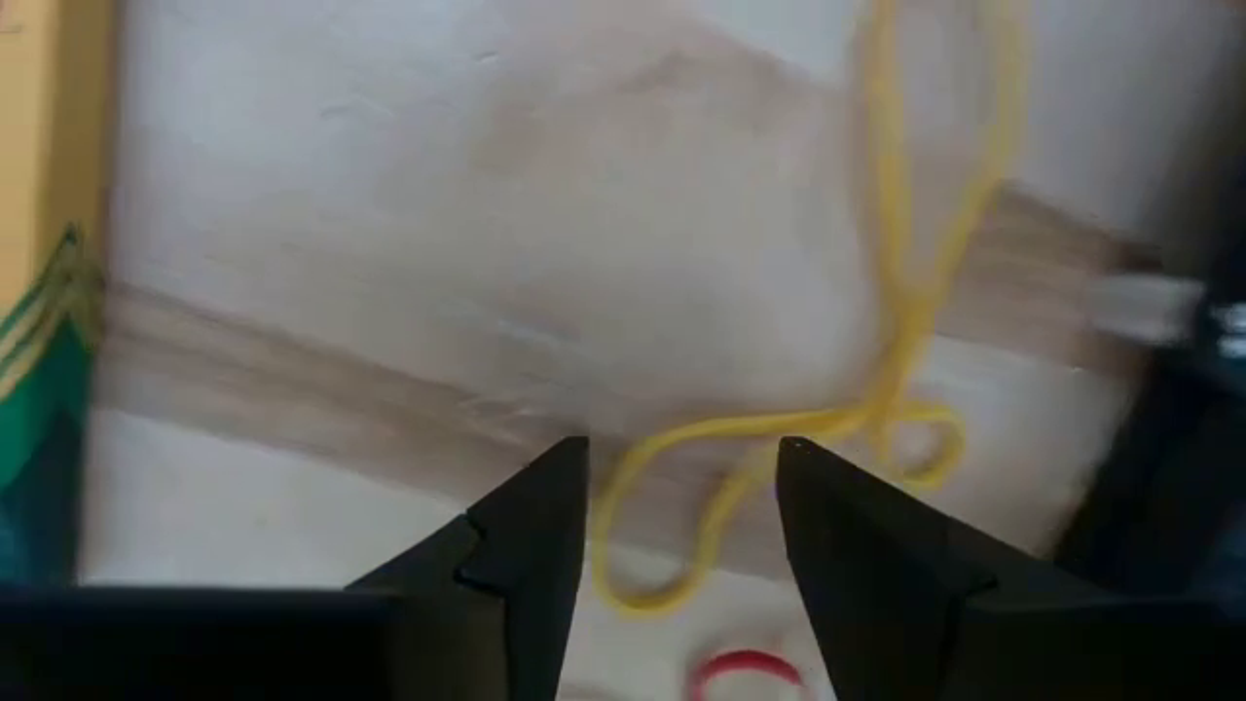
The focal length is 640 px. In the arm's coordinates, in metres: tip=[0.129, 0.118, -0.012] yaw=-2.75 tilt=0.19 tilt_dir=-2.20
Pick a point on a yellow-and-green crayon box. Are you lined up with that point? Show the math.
Yellow-and-green crayon box: at (59, 32)
Going straight down, the gripper lands at: (678, 450)
Error right in the image: about -0.079 m
Error up in the image: about 0.063 m
Image right, in the arm's axes = (cos(yaw), sin(yaw)) = (cos(-2.75), sin(-2.75)) = (-0.924, -0.382)
Image up, in the arm's axes = (-sin(yaw), cos(yaw)) = (0.382, -0.924)
Move = error right * image right + error up * image up = -0.079 * (-0.924, -0.382) + 0.063 * (0.382, -0.924) = (0.097, -0.028) m
New position = tip + move = (0.129, 0.118) + (0.097, -0.028) = (0.226, 0.090) m
Length of the move = sqrt(0.097^2 + (-0.028)^2) = 0.101 m
Lined up (within 0.02 m)? 0.101 >= 0.02, so no
